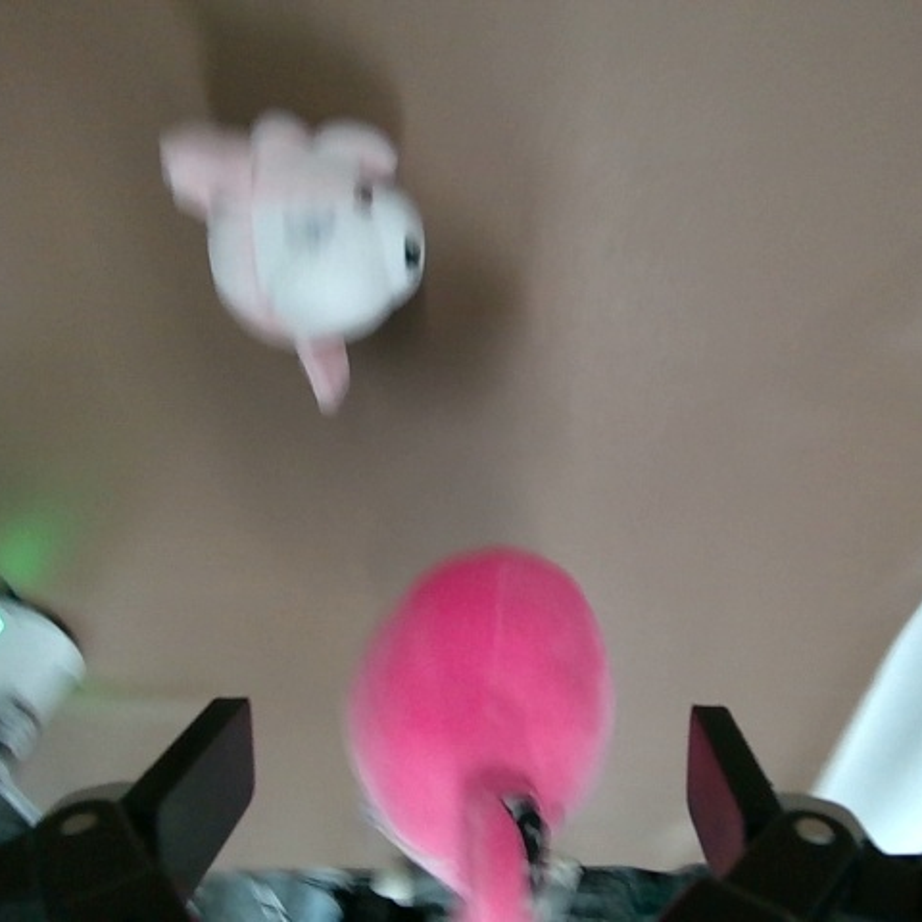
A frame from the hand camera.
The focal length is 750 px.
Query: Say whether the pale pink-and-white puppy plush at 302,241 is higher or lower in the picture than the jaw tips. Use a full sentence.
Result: In the picture, the pale pink-and-white puppy plush at 302,241 appears higher than the jaw tips.
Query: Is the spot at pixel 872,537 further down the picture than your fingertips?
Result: No.
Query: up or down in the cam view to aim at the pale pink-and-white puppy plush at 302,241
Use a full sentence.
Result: From the wrist cam's viewpoint, getting the tool on the pale pink-and-white puppy plush at 302,241 means going up.
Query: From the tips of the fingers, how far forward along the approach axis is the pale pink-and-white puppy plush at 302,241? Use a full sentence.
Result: In the gripper's forward direction, the gap from the tips to the pale pink-and-white puppy plush at 302,241 measures 247 mm.
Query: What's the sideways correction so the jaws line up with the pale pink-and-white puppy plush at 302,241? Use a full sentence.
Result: The TCP must translate sideways to align with the pale pink-and-white puppy plush at 302,241, by 106 mm left.
